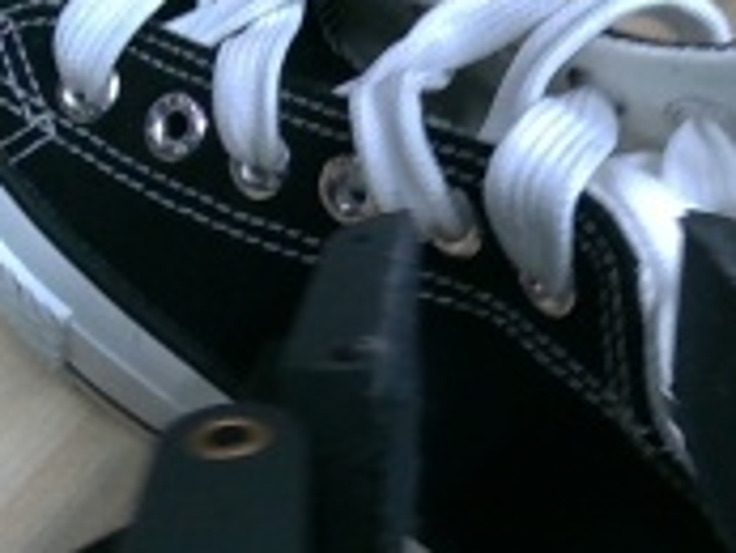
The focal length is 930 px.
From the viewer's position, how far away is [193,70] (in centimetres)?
13.7

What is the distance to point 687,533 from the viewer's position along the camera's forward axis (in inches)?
4.46

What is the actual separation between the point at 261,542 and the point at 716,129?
8.5 centimetres

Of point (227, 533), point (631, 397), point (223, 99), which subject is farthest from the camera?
point (223, 99)

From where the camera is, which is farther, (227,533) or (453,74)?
(453,74)

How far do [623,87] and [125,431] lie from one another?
103mm

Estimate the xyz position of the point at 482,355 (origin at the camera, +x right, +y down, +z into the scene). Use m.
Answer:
(0.014, 0.009, 0.112)

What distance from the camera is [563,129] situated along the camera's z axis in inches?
4.49

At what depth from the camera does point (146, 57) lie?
0.456ft

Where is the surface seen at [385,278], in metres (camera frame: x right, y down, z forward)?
(0.002, 0.000, 0.085)

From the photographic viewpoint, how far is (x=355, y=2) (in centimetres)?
14.6

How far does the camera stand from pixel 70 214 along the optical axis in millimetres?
144

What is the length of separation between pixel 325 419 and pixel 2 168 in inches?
3.66

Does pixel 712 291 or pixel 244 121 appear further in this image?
pixel 244 121

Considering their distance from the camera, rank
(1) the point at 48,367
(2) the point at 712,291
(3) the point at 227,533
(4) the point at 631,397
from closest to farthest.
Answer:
(3) the point at 227,533 → (2) the point at 712,291 → (4) the point at 631,397 → (1) the point at 48,367

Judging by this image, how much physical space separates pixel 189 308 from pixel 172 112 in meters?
0.029

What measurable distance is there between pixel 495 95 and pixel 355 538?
0.072 metres

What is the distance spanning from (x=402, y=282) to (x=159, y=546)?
0.035 meters

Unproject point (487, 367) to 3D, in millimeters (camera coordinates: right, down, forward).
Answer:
(15, 11, 112)

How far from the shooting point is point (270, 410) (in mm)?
74

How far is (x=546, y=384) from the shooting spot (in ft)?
0.394

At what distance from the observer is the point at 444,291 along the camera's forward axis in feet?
0.360

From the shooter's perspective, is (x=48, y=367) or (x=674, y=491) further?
(x=48, y=367)
